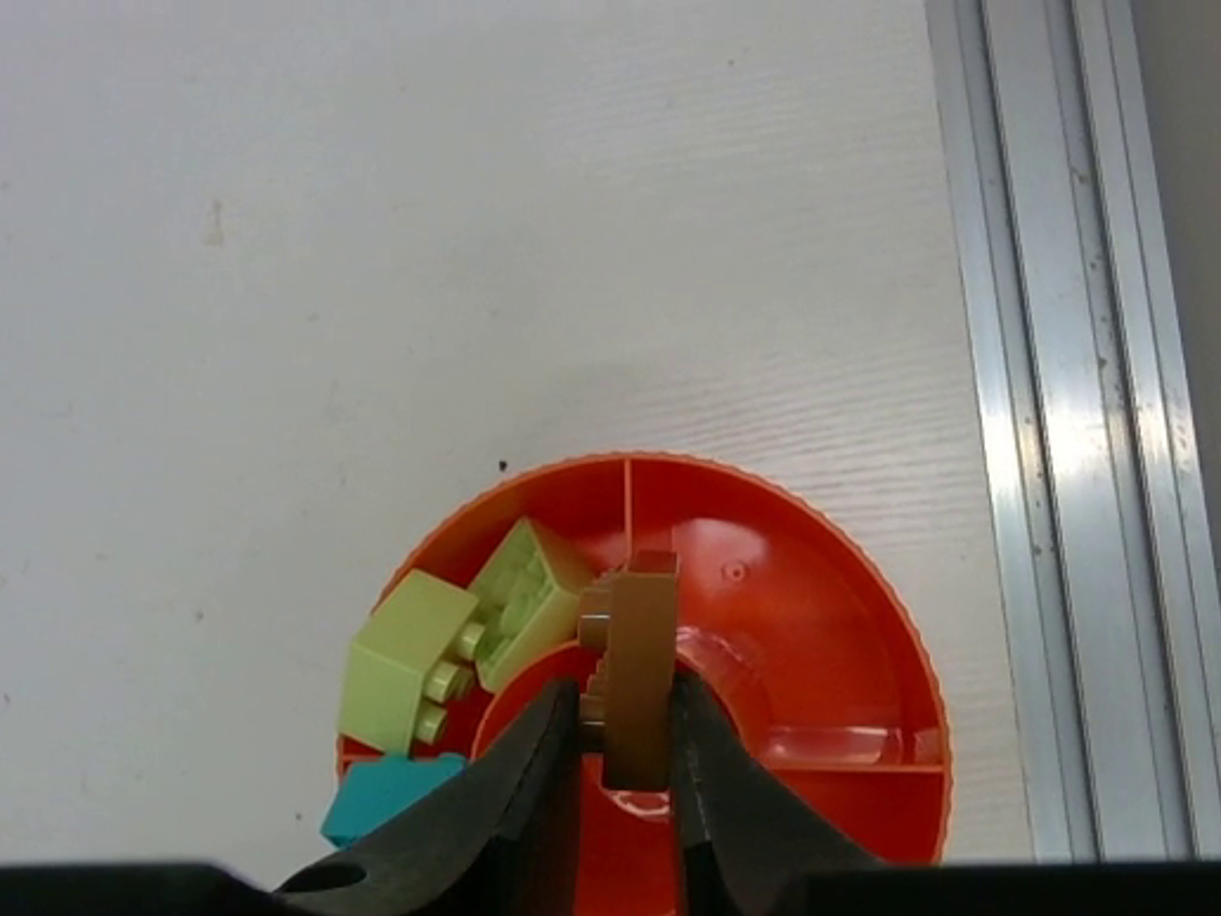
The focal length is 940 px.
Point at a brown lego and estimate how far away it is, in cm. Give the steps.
Position in the image: (625, 626)
Endpoints: (628, 564), (628, 789)
Apparent span = 789 − 564 = 225 px
Actual span ≈ 3.3 cm
Distance from the camera = focal length × actual span ÷ apparent span = 940 × 3.3 ÷ 225 = 13.8 cm
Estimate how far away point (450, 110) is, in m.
0.34
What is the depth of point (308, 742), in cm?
33.6
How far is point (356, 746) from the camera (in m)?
0.23
